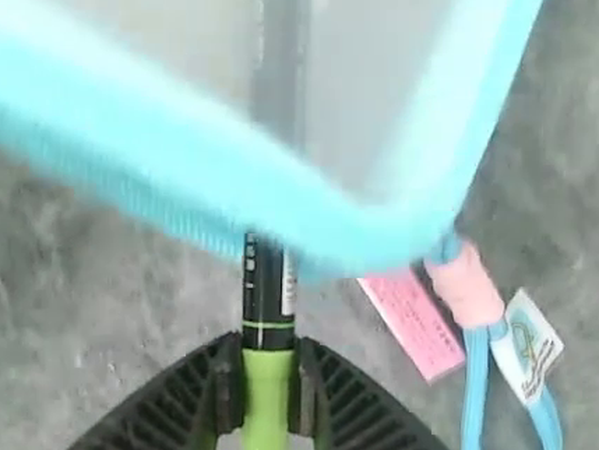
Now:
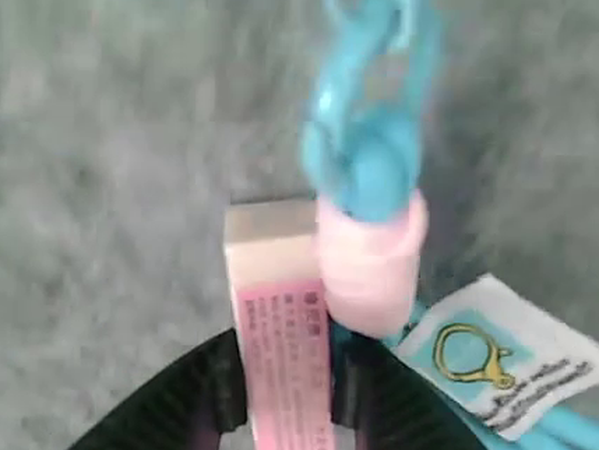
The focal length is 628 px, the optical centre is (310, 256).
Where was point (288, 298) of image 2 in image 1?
hidden
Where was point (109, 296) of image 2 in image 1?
hidden
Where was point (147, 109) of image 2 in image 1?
hidden
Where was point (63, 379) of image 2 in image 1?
out of view
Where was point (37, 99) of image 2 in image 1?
[200, 302]
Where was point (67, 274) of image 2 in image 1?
hidden
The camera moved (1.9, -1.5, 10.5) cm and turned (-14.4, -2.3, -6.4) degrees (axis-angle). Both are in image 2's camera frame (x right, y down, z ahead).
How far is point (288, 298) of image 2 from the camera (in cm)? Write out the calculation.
Match in image 1: hidden, so can't triangulate
Depth by eye ~ 11.1 cm
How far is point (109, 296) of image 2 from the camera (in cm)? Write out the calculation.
Match in image 1: hidden, so can't triangulate
Depth by eye ~ 12.7 cm
